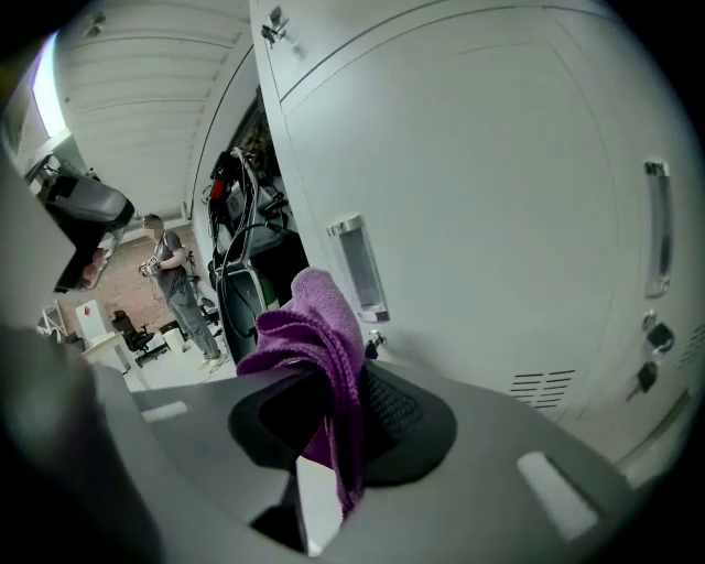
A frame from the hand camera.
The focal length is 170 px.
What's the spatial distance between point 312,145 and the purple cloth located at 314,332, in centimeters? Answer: 18.3 cm
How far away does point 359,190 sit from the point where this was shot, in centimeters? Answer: 14.1 cm
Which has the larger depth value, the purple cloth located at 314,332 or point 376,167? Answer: point 376,167
